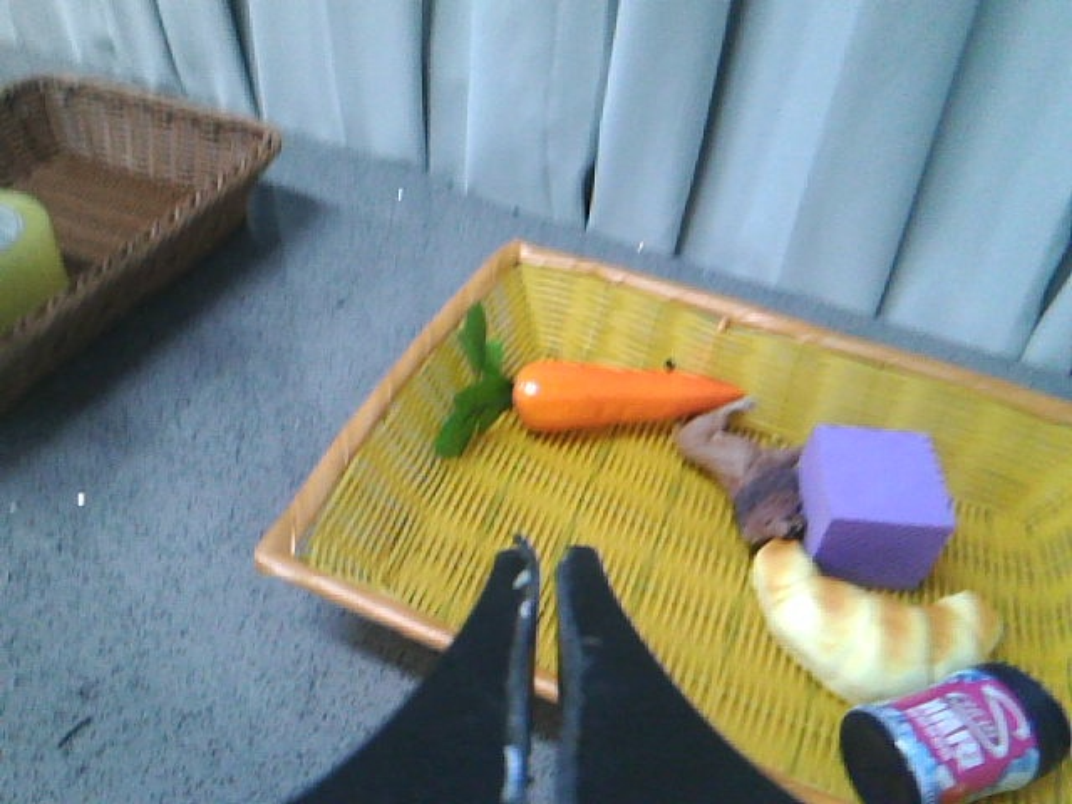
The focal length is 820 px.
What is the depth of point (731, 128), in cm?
61.2
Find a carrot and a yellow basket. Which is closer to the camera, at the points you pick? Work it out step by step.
Carrot: pixel (560, 394), depth ≈ 47.3 cm
Yellow basket: pixel (392, 531), depth ≈ 41.4 cm
Comparison: 41.4 < 47.3
Closer: yellow basket
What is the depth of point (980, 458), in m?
0.474
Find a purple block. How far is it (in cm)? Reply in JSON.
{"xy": [876, 501], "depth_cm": 40.3}
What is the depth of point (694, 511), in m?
0.464
